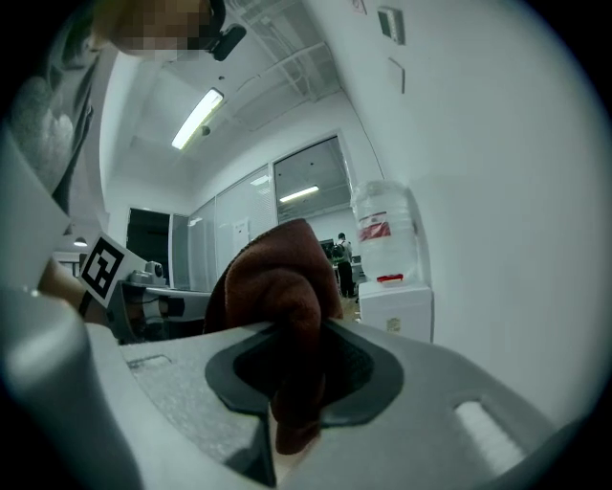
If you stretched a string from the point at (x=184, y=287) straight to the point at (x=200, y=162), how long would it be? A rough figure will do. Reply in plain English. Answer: roughly 2.8 metres
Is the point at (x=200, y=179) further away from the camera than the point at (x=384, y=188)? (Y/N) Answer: Y.
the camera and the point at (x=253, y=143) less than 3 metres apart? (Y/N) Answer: Y.
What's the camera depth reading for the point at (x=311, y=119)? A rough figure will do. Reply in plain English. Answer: About 1.5 metres.
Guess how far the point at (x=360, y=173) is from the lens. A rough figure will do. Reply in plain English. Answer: Depth: 1.2 metres.
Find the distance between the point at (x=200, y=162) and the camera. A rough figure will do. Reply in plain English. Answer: I'd estimate 2.6 metres.
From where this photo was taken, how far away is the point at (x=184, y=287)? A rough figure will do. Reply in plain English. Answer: Looks like 2.5 metres.
